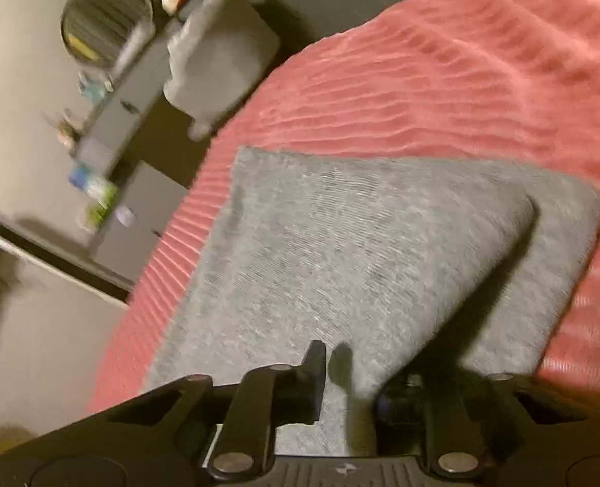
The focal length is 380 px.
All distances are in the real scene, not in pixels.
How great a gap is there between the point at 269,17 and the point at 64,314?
1616mm

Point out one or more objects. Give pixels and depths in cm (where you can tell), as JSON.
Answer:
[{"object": "round mirror", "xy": [105, 21]}, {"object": "pants", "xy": [341, 247]}, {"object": "grey chair", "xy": [219, 52], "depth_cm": 110.7}, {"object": "bedspread", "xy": [571, 84], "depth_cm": 14.7}]

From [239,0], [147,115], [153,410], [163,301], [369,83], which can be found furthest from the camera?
[147,115]

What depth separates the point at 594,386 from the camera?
3.43 inches

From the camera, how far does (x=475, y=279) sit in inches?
4.63

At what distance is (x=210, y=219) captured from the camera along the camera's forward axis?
0.409m

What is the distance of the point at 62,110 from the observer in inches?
53.91

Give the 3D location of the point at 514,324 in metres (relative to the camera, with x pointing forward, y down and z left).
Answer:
(0.115, 0.028, -0.073)

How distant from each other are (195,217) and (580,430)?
448mm

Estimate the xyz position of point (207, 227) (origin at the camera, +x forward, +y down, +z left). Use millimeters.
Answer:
(406, -18, 99)

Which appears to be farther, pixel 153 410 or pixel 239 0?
pixel 239 0

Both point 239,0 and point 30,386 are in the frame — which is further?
point 30,386

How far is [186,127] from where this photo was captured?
4.525 feet

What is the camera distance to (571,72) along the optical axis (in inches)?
5.84

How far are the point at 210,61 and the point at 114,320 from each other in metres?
1.310

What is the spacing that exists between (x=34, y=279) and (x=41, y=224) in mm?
293

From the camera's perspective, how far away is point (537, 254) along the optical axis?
0.117m

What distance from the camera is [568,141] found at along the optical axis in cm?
13.7
